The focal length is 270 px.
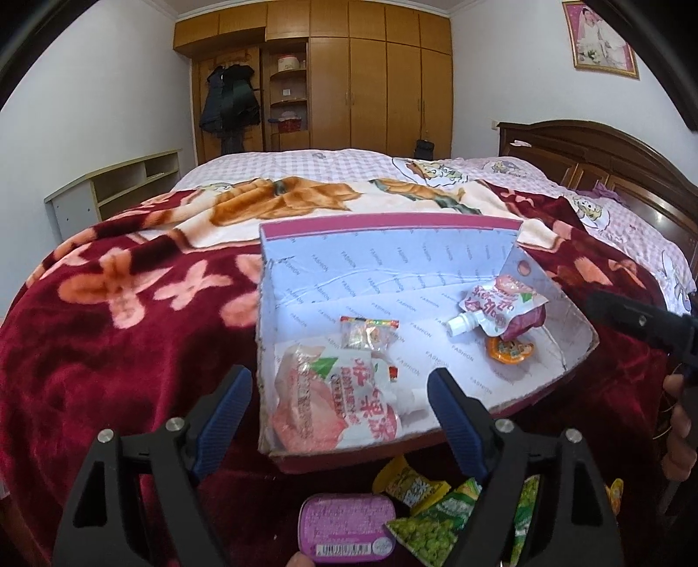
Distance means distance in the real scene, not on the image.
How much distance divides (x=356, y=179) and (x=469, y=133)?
2356 mm

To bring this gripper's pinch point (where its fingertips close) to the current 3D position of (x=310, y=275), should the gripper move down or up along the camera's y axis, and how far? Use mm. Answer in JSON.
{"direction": "up", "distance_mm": 55}

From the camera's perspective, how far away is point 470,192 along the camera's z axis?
67.1 cm

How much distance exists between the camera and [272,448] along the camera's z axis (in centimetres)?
11.6

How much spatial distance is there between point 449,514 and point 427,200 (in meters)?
0.627

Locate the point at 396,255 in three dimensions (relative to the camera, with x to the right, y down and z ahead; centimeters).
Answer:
(5.7, -4.1, 24.9)

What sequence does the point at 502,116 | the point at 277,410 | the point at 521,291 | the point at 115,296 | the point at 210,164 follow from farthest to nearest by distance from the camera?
the point at 502,116 → the point at 210,164 → the point at 115,296 → the point at 521,291 → the point at 277,410

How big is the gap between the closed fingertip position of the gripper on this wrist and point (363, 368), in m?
0.039

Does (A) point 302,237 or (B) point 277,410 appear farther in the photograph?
(A) point 302,237

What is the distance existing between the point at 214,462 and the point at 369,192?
0.654 meters

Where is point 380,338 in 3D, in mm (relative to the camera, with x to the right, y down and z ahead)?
(33, 31, 201)

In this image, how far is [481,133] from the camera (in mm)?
1958

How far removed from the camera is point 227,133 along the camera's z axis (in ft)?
8.210

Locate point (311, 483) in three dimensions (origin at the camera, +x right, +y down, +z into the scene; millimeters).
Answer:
(-17, 118, 141)

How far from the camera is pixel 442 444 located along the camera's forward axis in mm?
159

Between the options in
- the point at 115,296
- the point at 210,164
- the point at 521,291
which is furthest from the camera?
the point at 210,164

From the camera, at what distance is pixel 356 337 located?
0.202 m

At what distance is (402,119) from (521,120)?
1313 millimetres

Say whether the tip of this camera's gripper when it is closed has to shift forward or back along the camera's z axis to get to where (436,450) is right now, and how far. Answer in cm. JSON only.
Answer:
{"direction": "forward", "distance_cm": 2.6}

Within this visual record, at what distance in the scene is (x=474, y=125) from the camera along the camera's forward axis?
6.657 ft

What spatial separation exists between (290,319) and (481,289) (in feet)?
0.614

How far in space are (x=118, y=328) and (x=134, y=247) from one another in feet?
0.430

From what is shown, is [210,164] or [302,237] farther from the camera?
[210,164]

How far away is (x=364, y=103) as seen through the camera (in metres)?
2.213

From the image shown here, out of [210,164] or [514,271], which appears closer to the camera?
[514,271]

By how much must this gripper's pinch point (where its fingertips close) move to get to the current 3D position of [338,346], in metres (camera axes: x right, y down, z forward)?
(0.001, 0.005, 0.091)

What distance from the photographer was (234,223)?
0.451m
